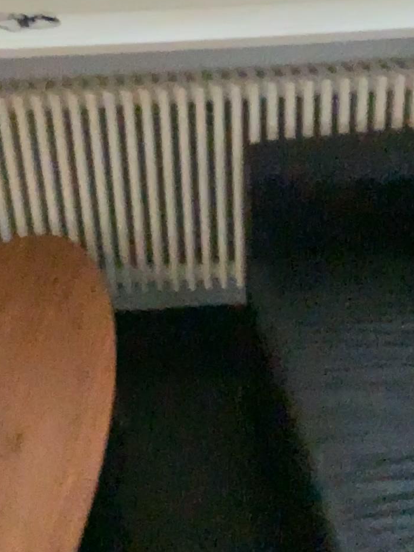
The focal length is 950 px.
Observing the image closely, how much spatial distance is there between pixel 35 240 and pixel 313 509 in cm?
104

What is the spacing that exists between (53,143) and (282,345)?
911 mm

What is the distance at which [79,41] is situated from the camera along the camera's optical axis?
7.68ft

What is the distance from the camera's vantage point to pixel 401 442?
167 centimetres

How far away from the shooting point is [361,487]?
5.16 ft

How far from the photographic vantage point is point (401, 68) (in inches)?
95.4

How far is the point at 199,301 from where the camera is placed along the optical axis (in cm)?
276

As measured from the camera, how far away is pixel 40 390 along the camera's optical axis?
188 cm

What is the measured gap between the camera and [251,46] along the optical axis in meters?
2.27

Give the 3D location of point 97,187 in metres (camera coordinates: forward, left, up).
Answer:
(2.59, 0.30, 0.24)

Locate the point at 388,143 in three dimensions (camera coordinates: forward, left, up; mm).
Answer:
(2327, -445, 326)

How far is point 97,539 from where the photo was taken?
206cm

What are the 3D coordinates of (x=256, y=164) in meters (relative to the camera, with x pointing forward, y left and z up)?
(2.23, -0.12, 0.26)

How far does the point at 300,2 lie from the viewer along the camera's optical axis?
8.16ft
